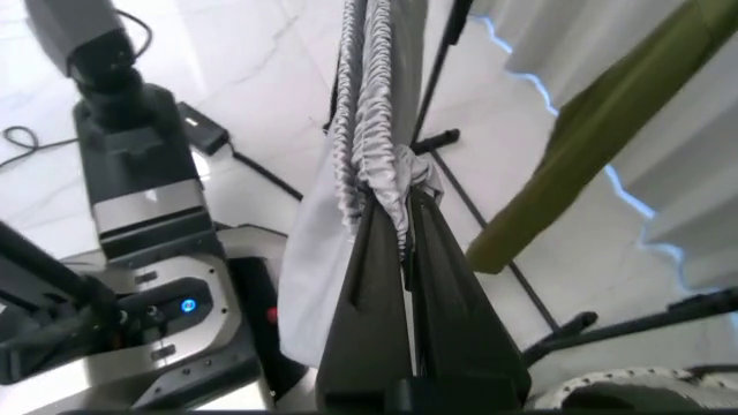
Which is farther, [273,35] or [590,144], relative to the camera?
[273,35]

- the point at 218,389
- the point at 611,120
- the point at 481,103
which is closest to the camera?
the point at 611,120

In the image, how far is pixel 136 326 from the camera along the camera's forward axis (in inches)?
18.73

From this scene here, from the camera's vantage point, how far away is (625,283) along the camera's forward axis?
1144mm

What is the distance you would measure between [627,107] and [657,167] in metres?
1.024

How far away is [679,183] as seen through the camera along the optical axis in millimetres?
1139

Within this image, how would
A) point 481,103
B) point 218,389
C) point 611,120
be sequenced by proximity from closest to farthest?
point 611,120
point 218,389
point 481,103

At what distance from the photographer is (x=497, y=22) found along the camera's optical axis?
5.228 ft

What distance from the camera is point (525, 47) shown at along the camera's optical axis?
1.438 m

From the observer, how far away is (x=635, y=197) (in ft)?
4.185

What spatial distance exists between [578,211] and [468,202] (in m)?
0.387

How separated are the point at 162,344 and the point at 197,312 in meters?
0.056

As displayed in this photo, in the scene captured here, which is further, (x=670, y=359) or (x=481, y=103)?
(x=481, y=103)

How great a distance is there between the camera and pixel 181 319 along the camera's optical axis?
0.496m

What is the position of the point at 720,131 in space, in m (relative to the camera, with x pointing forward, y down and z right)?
(0.990, -0.202, 0.950)

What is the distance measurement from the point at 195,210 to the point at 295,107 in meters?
0.845

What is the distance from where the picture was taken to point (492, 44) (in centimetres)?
161.0

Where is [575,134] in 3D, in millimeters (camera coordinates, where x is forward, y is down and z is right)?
(441, -87, 249)

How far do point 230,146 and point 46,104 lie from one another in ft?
1.847

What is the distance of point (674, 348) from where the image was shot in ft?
3.487

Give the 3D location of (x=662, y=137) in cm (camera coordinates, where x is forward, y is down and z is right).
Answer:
(113.6, -21.5, 91.1)

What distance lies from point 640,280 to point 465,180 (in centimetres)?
62.5
